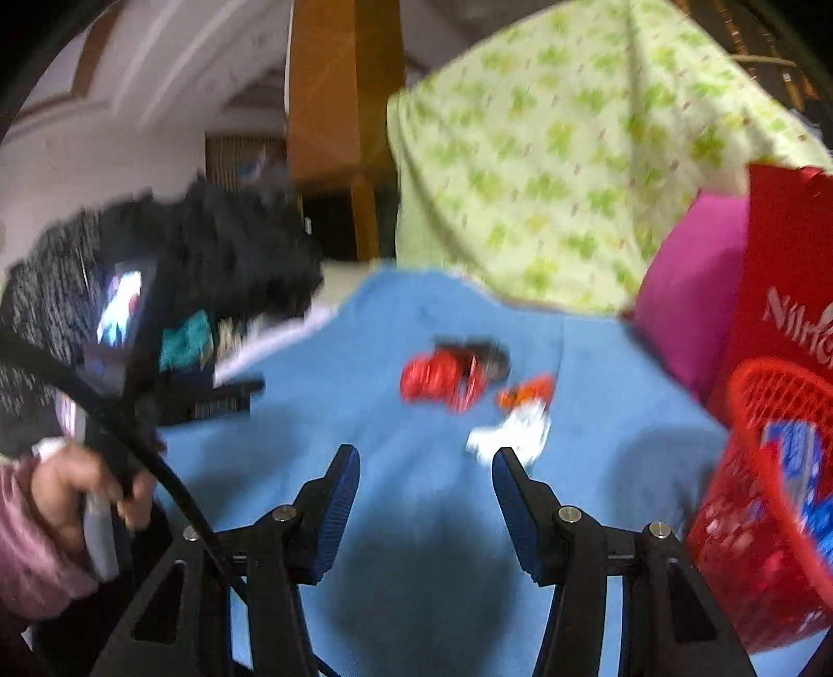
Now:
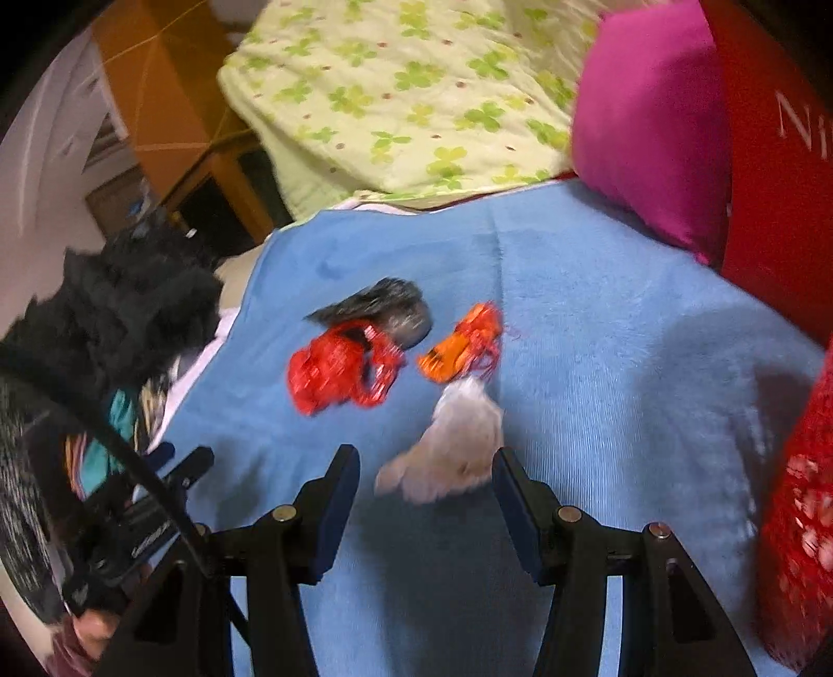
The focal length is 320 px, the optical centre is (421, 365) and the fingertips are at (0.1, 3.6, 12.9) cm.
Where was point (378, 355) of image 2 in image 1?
[474, 380]
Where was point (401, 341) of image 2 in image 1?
[489, 377]
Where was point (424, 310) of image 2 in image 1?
[507, 364]
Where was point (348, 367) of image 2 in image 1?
[453, 380]
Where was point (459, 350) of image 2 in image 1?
[526, 395]
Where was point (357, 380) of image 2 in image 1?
[453, 392]
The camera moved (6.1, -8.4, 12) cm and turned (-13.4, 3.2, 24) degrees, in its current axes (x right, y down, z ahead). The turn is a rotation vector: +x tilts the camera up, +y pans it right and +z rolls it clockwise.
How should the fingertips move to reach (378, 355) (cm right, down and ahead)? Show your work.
Same point in image 1: (474, 380)
Lens distortion: small
Corrected for the turn = (474, 380) rotated by (13.4, -3.2, -24) degrees = (443, 287)
Parallax in y = 287 - 355 = -68 px
Pixels from centre = 287 - 365 = -78 px
Depth = (focal length * move down - pixels from centre * move ahead) / parallax = (320 * (-8.4) - (-78) * 12) / (-68) = (-2688 - (-936)) / (-68) = -1752 / (-68) = 25.8 cm
Right of the camera = (x - centre x) * depth / focal length = (378 - 421) * 25.8 / 320 = -3.5 cm
Down from the camera = (y - centre y) * depth / focal length = (355 - 365) * 25.8 / 320 = -0.8 cm
From the fingertips = (right, down, depth) - fingertips = (-3.5, -0.8, 25.8) - (0.1, 3.6, 12.9) = (-3.6, -4.4, 12.9) cm
Between the fingers? no
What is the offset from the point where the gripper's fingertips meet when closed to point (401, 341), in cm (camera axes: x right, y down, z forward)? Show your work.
Same point in image 1: (489, 377)
Lens distortion: small
Corrected for the turn = (489, 377) rotated by (13.4, -3.2, -24) degrees = (456, 278)
Parallax in y = 278 - 341 = -63 px
Pixels from centre = 278 - 365 = -87 px
Depth = (focal length * move down - pixels from centre * move ahead) / parallax = (320 * (-8.4) - (-87) * 12) / (-63) = (-2688 - (-1044)) / (-63) = -1644 / (-63) = 26.1 cm
Right of the camera = (x - centre x) * depth / focal length = (401 - 421) * 26.1 / 320 = -1.6 cm
Down from the camera = (y - centre y) * depth / focal length = (341 - 365) * 26.1 / 320 = -2.0 cm
From the fingertips = (right, down, depth) - fingertips = (-1.6, -2.0, 26.1) - (0.1, 3.6, 12.9) = (-1.7, -5.6, 13.2) cm
Between the fingers? no
